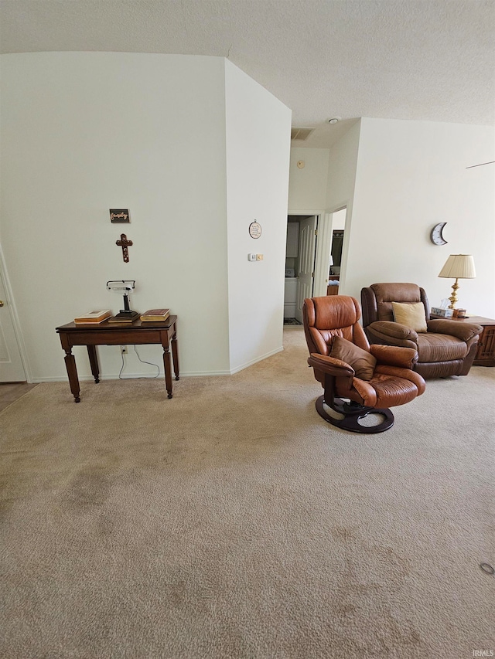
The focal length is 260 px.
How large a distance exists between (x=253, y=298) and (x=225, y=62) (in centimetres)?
221

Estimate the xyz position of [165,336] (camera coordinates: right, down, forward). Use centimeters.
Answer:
(-74, 6, 240)

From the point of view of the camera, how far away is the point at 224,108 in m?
2.47

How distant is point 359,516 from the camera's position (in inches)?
55.9

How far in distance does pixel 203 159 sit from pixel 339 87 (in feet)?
5.53

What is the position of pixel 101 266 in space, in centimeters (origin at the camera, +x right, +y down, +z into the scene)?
(-147, -64, 267)

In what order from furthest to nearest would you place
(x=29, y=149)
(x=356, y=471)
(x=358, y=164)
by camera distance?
(x=358, y=164), (x=29, y=149), (x=356, y=471)

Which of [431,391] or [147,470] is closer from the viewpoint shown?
[147,470]

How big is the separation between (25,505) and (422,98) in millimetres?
5052

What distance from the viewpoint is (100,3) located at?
71.7 inches

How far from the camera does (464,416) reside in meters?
2.31

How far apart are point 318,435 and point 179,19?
3.30m

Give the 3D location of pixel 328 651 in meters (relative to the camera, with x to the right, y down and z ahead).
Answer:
(0.29, 1.14, 0.93)

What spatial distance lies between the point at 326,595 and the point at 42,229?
3410 millimetres

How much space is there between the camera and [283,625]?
1.00 meters

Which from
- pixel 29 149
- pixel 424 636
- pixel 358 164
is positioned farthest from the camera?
pixel 358 164

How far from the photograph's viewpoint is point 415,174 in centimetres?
360

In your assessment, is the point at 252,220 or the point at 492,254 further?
the point at 492,254

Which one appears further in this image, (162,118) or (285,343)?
(285,343)

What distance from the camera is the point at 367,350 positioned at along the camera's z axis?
246cm

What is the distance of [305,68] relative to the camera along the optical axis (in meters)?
2.50

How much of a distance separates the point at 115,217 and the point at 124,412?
1.85 meters

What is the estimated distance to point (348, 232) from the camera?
3.74 metres
